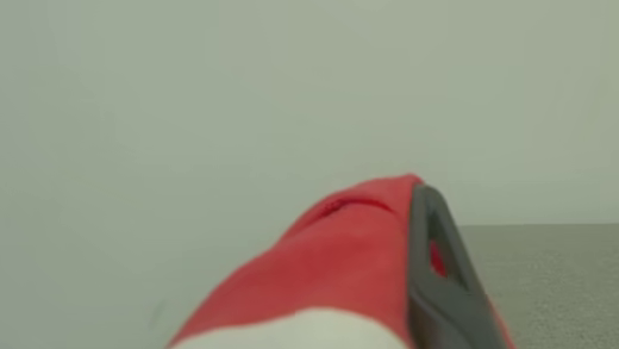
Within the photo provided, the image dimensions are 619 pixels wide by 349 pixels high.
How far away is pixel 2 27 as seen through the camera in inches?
23.68

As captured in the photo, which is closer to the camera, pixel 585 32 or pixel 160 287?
pixel 585 32

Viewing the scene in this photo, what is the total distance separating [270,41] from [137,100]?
5.84 inches

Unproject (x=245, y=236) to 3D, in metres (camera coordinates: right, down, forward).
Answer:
(-0.069, 0.069, 0.663)

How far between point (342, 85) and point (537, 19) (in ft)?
0.651

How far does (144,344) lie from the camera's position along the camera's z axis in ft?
2.384

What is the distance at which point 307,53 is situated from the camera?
58.7 cm

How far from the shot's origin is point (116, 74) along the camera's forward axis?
23.96 inches

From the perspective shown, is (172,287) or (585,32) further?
(172,287)

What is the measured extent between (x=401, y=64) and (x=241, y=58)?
0.515 ft

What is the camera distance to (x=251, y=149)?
0.627 meters

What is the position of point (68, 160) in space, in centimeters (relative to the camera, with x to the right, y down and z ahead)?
(-24.9, -1.4, 64.7)

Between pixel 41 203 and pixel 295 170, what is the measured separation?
280 millimetres

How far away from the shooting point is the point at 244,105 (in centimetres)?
61.0

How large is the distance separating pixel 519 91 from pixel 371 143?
15.8 cm

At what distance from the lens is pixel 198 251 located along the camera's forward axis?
67.7 cm

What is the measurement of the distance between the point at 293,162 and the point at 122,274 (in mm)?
248

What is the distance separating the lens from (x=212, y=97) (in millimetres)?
609

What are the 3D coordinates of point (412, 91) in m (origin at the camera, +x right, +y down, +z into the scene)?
(0.105, -0.084, 0.590)

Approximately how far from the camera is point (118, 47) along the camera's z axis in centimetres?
59.9
